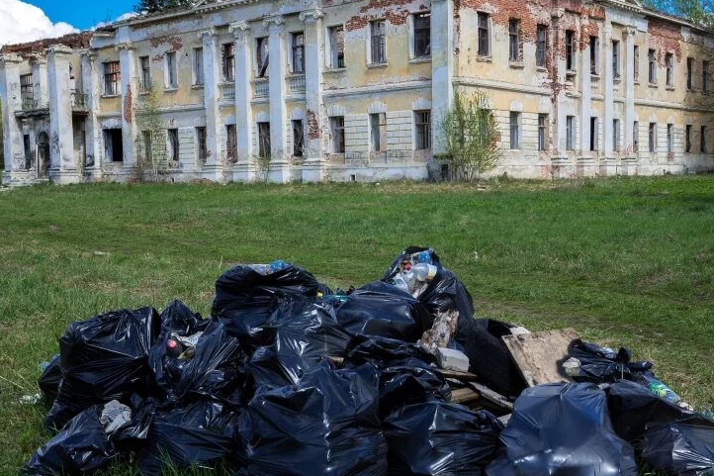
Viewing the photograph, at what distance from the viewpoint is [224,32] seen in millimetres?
34936

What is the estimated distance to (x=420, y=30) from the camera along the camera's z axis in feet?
95.2

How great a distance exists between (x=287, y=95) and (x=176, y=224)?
54.1ft

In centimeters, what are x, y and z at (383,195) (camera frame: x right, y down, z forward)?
(77, -124, 2263)

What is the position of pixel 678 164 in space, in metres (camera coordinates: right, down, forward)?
(17.17, -3.91, 40.81)

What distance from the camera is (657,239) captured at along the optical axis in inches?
451

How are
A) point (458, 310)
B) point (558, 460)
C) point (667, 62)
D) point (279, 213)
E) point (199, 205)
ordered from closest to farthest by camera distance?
point (558, 460) < point (458, 310) < point (279, 213) < point (199, 205) < point (667, 62)

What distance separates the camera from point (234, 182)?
34.0 metres

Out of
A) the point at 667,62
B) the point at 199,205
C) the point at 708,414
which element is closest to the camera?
the point at 708,414

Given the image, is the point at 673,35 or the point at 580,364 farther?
the point at 673,35

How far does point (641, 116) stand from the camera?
38.1 m

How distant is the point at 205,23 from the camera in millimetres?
35461

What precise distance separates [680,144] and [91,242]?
35223mm

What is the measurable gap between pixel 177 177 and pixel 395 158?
40.6ft

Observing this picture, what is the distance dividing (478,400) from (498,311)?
13.2ft

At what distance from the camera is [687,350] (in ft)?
20.4

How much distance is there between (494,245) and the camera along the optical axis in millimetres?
11713

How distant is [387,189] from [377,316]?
2078 cm

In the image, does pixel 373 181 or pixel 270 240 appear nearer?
pixel 270 240

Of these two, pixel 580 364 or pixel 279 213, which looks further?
pixel 279 213

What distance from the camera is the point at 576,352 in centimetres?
449

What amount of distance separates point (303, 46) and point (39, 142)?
60.4ft

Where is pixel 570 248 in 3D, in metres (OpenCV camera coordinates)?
(3.06, 0.16, 11.03)
